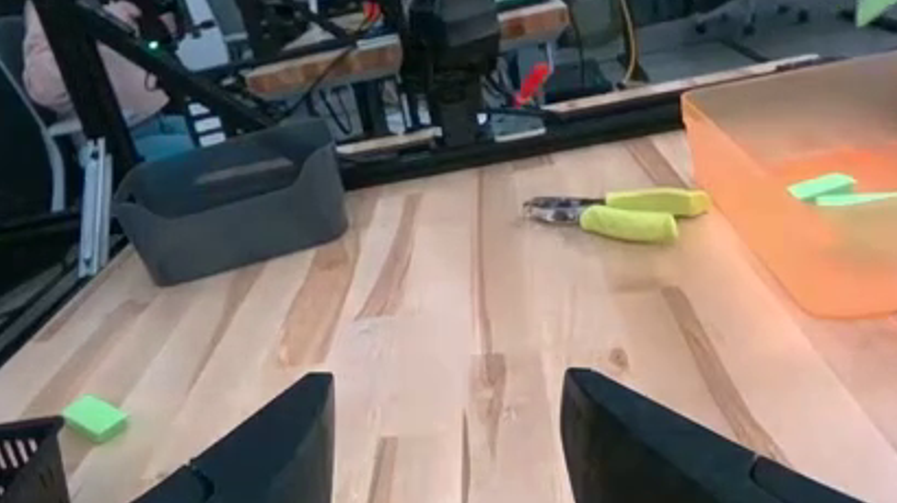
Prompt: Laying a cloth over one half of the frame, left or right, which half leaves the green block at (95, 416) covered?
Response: left

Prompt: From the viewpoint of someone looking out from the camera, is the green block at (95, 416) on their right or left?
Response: left

